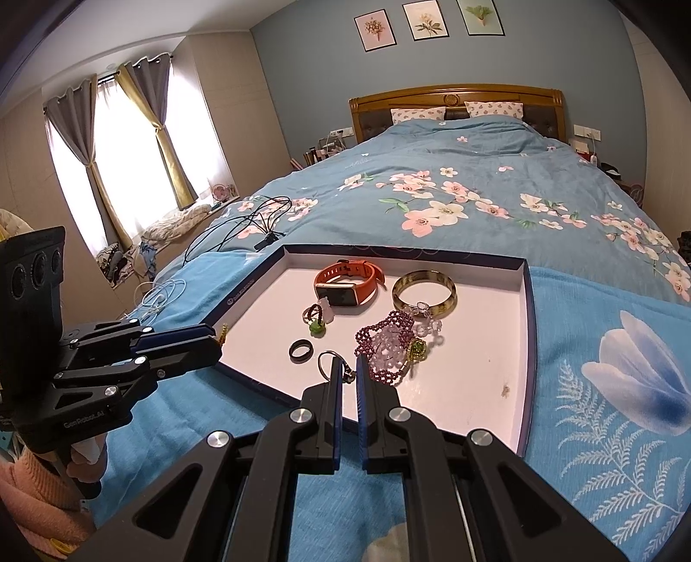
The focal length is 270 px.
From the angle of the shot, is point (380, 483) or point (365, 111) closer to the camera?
point (380, 483)

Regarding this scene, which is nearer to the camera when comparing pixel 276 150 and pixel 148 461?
pixel 148 461

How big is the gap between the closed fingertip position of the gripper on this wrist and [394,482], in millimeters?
78

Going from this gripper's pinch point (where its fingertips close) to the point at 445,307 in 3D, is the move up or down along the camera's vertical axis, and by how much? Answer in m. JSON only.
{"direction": "up", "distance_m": 0.030}

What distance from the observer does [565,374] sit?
142 mm

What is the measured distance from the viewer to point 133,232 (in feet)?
5.773

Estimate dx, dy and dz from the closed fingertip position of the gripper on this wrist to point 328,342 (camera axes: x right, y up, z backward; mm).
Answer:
(-18, -2, -105)

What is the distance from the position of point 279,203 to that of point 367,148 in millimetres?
822

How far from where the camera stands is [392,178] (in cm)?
69.4

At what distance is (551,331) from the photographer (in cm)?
17.3

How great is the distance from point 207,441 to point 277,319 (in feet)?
0.712

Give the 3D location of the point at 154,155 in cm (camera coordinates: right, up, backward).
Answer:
(-179.1, 133.6, -170.9)

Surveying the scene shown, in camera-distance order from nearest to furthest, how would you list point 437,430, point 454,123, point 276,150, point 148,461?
point 437,430 → point 148,461 → point 454,123 → point 276,150

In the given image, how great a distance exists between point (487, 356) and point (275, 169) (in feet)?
9.548

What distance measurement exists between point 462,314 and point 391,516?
6.78 inches

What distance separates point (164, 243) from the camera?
175.2cm

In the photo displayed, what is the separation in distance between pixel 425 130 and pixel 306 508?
1929 mm

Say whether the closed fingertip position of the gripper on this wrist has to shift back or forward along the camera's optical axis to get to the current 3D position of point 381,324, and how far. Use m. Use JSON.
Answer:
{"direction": "forward", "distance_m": 0.088}

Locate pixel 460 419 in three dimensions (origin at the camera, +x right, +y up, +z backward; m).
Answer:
(0.074, -0.079, -0.150)

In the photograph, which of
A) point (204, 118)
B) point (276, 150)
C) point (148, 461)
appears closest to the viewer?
point (148, 461)

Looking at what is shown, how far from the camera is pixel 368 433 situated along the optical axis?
2.92 inches

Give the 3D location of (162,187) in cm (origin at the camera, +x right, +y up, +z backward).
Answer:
(-174.5, 105.5, -189.7)

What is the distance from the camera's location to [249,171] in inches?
89.87

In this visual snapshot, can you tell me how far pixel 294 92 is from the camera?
207.4 centimetres

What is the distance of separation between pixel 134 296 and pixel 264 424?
208.4 centimetres

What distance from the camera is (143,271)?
5.261 feet

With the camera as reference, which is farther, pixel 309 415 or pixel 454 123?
pixel 454 123
